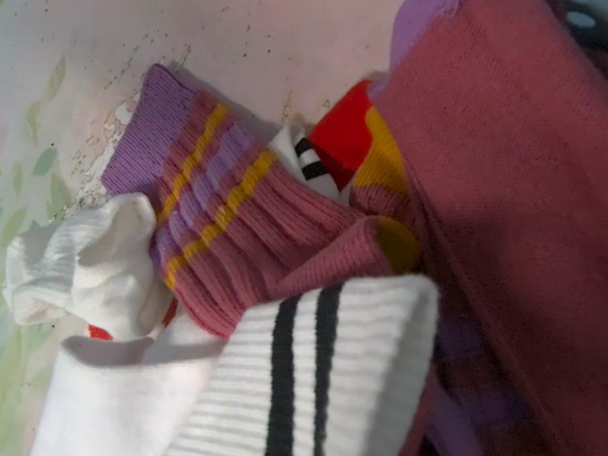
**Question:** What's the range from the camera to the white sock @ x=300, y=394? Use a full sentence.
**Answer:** The white sock @ x=300, y=394 is at a depth of 4.4 inches.

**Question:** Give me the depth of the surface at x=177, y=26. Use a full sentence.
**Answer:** The z-distance from the camera to the surface at x=177, y=26 is 10.9 inches.

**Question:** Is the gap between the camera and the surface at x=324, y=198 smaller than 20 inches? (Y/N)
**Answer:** Y

